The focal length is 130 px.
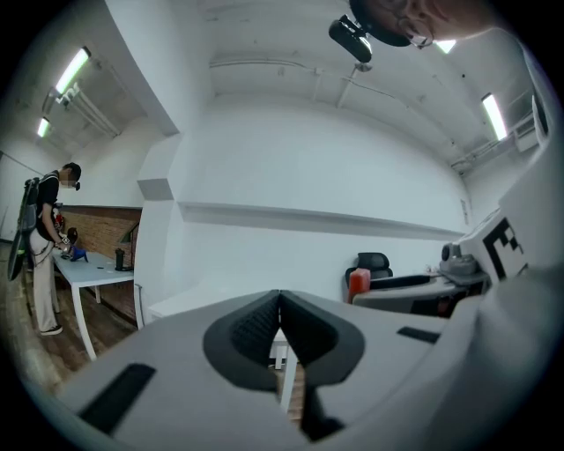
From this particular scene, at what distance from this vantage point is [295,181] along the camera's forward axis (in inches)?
43.50

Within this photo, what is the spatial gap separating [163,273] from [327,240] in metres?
1.471

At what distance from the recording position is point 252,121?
121.9 cm

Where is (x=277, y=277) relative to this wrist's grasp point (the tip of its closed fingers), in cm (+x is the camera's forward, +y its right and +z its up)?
(99.2, -5.0, -39.4)

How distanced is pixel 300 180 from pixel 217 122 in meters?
1.178

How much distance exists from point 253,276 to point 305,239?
0.563m

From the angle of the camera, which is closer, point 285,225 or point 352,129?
point 285,225

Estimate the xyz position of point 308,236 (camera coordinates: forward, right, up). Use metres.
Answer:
(1.196, 0.245, -0.103)

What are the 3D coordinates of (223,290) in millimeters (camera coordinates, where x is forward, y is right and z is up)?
(1037, -511, -567)

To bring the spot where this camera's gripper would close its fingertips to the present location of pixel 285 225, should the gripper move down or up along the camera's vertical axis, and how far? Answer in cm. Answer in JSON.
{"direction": "up", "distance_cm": 5.6}

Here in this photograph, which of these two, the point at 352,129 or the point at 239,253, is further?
the point at 352,129

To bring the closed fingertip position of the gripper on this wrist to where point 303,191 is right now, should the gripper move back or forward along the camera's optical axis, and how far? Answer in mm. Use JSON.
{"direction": "forward", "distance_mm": 983}

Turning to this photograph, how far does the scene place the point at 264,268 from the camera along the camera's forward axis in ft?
3.638

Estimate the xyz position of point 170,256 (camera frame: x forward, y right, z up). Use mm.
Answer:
(942, -969, -274)

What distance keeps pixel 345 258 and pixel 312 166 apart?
0.927m

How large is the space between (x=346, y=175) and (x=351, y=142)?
509 mm

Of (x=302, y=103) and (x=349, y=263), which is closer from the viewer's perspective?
(x=349, y=263)

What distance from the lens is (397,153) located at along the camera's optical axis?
133.6cm

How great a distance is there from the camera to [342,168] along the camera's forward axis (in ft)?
3.859

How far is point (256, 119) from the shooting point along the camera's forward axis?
1.228 m

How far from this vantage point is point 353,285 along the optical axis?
0.102 meters

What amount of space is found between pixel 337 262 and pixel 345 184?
28.75 inches

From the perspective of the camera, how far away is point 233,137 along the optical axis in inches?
45.56

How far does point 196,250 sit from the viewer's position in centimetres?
108.4

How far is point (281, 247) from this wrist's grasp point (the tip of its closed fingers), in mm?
1057
